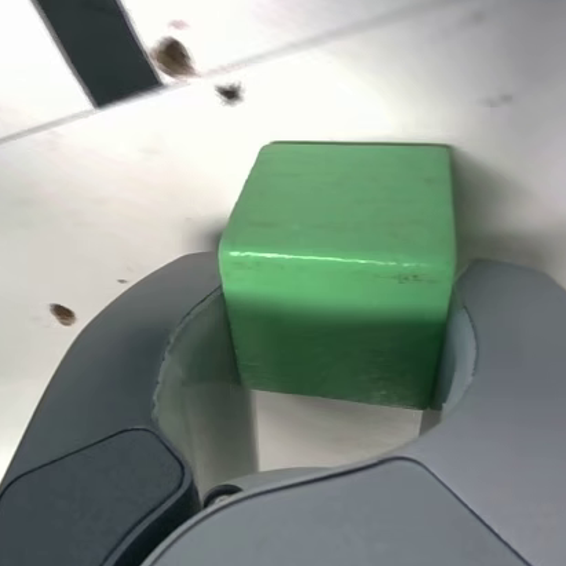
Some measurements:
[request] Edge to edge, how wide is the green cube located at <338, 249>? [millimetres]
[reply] 40
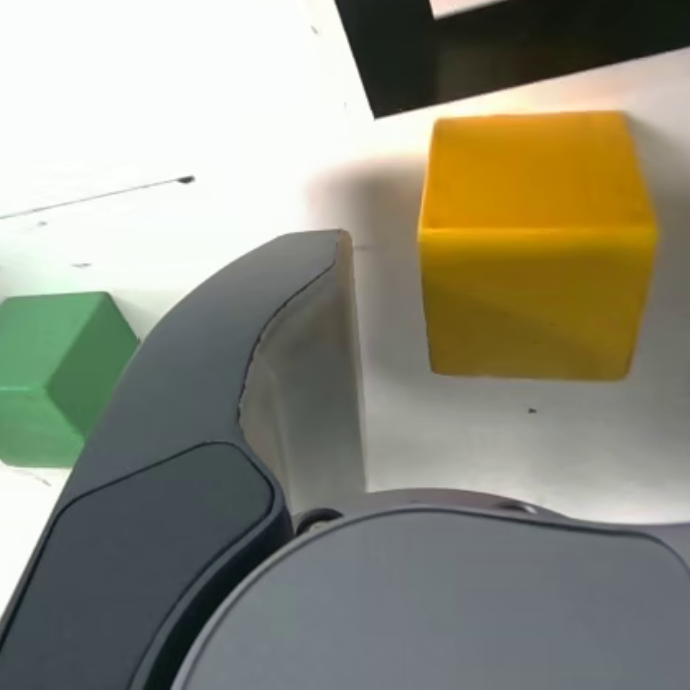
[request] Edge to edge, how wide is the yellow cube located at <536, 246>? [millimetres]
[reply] 39
